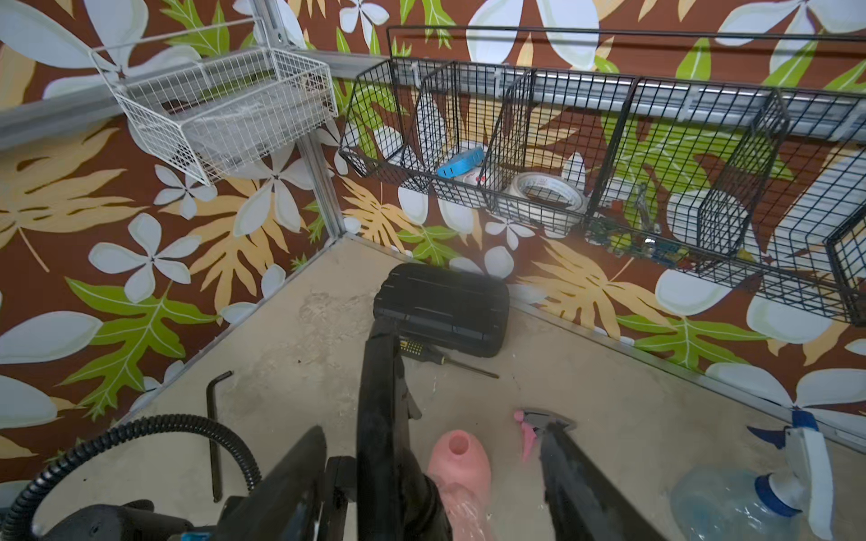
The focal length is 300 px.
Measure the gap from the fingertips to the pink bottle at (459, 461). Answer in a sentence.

The straight-line distance between the gripper tips and the pink bottle at (459, 461) is 271 mm.

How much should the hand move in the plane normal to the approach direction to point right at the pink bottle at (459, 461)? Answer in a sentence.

It's 28 mm to the right and 228 mm down in the gripper's frame.

